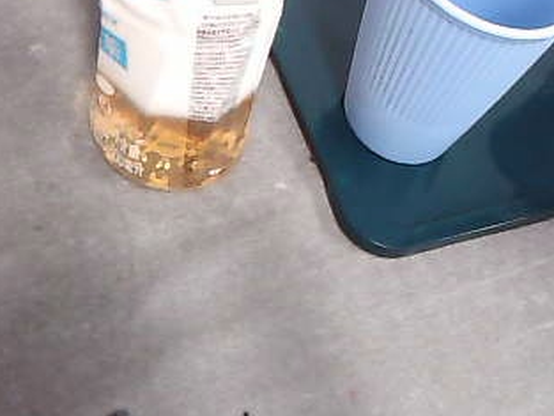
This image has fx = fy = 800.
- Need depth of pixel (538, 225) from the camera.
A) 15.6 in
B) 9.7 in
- A
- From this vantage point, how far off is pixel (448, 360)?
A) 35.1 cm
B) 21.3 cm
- A
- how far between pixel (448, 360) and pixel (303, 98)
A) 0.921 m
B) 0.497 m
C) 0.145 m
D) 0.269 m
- C
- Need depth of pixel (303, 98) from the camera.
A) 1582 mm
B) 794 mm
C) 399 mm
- C
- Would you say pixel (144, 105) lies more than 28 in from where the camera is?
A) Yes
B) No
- B
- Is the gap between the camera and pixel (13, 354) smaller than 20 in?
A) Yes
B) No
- A
